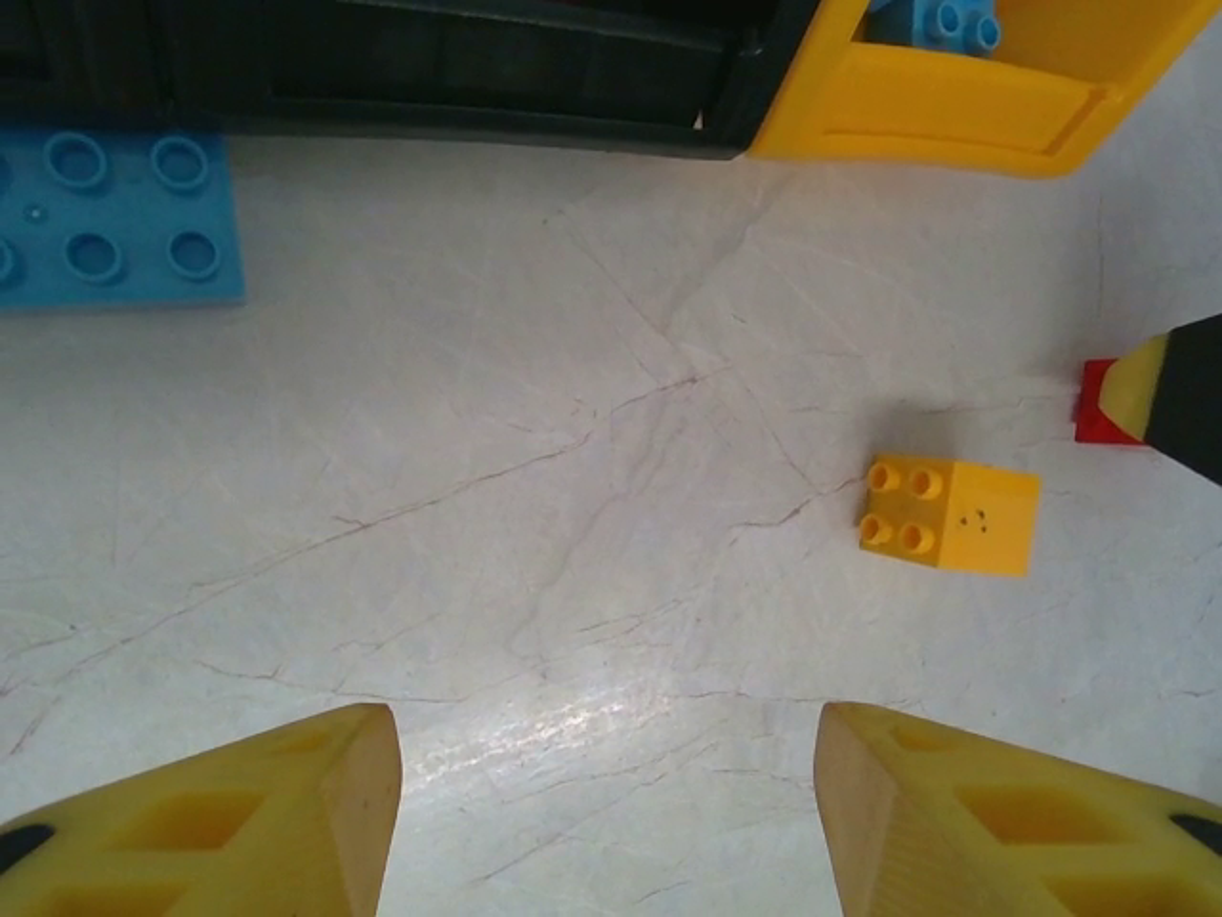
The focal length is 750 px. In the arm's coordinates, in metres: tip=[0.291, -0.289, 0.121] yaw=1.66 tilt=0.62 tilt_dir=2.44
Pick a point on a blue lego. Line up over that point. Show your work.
Blue lego: pixel (111, 218)
Where the gripper would land: (417, 593)
Offset right in the image ~ -0.059 m
Offset up in the image ~ 0.079 m
Image right, in the arm's axes = (cos(yaw), sin(yaw)) = (cos(1.66), sin(1.66)) = (-0.089, 0.996)
Image up, in the arm's axes = (-sin(yaw), cos(yaw)) = (-0.996, -0.089)
Move = offset right * image right + offset up * image up = -0.059 * (-0.089, 0.996) + 0.079 * (-0.996, -0.089) = (-0.073, -0.066) m
New position = tip + move = (0.291, -0.289) + (-0.073, -0.066) = (0.218, -0.355) m
Distance to move = sqrt((-0.073)**2 + (-0.066)**2) = 0.098 m
Lined up before moving (within 0.02 m)? 0.098 >= 0.02, so no
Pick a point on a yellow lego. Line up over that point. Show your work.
Yellow lego: pixel (944, 514)
Where the gripper would land: (417, 593)
Offset right in the image ~ 0.141 m
Offset up in the image ~ 0.016 m
Image right, in the arm's axes = (cos(yaw), sin(yaw)) = (cos(1.66), sin(1.66)) = (-0.089, 0.996)
Image up, in the arm's axes = (-sin(yaw), cos(yaw)) = (-0.996, -0.089)
Move = offset right * image right + offset up * image up = 0.141 * (-0.089, 0.996) + 0.016 * (-0.996, -0.089) = (-0.028, 0.139) m
New position = tip + move = (0.291, -0.289) + (-0.028, 0.139) = (0.263, -0.150) m
Distance to move = sqrt((-0.028)**2 + 0.139**2) = 0.142 m
Lined up before moving (within 0.02 m)? 0.142 >= 0.02, so no
